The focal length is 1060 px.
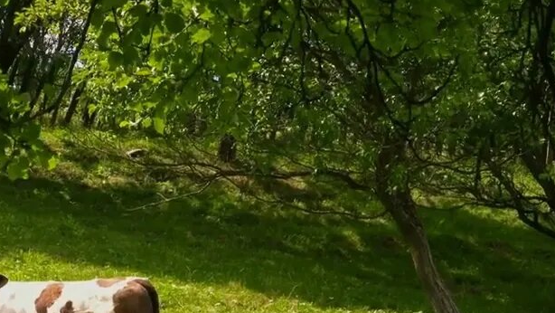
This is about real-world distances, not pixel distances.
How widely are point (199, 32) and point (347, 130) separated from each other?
884 centimetres

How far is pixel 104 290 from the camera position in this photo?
925 centimetres

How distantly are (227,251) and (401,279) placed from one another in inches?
139

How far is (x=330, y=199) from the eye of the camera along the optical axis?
2625cm

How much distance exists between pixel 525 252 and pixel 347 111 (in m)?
11.1

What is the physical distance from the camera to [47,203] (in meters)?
23.1

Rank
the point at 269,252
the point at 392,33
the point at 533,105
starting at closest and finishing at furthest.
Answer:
the point at 533,105 < the point at 392,33 < the point at 269,252

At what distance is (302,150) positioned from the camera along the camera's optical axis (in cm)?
1636

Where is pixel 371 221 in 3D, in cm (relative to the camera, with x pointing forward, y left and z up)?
(2536, -223, -155)

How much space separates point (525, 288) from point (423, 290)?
92.4 inches

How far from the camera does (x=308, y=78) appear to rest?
45.6 ft

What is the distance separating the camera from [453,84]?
13833 mm

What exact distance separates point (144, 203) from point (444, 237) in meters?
7.03

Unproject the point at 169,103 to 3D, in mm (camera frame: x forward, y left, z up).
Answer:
(6940, 711, 347)

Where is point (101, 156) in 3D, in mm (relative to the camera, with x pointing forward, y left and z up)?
(26967, 4515, -9)

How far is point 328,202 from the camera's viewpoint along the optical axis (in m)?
26.0

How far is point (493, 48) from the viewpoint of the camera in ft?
45.5

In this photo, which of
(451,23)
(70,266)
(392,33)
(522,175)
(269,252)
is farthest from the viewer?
(522,175)

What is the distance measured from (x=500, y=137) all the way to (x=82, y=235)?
900 centimetres

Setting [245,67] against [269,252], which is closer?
[245,67]

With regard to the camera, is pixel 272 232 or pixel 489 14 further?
pixel 272 232

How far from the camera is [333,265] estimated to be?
70.7ft

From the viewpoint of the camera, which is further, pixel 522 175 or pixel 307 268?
pixel 522 175
